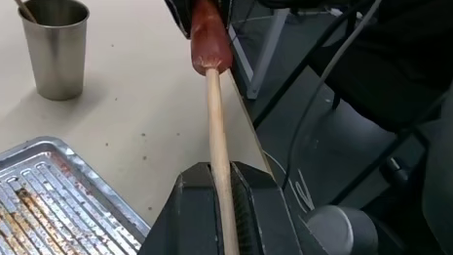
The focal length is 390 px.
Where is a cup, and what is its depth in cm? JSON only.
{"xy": [56, 45], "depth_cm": 35.4}
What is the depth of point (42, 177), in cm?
30.4
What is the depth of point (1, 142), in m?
0.327
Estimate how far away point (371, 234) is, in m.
0.439
